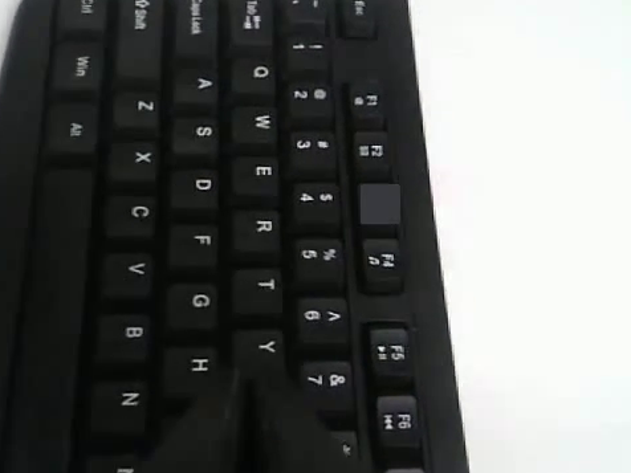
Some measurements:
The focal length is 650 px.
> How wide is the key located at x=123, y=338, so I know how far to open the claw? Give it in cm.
About 1.4 cm.
